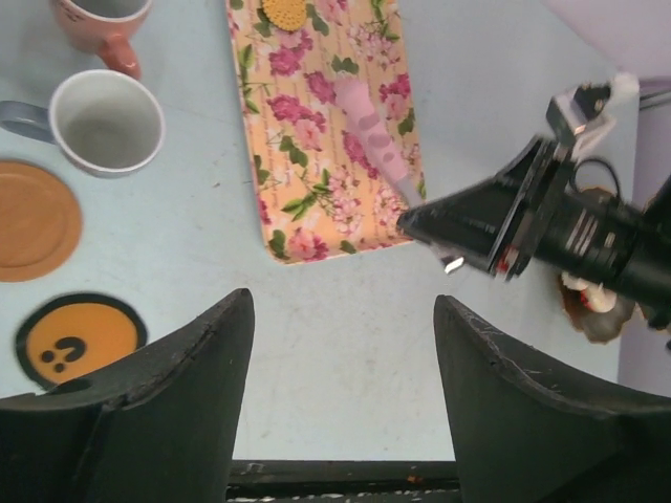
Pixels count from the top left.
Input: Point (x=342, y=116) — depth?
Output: 49.7cm
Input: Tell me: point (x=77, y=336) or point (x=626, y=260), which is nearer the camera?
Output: point (x=626, y=260)
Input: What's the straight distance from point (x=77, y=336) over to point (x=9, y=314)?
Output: 4.8cm
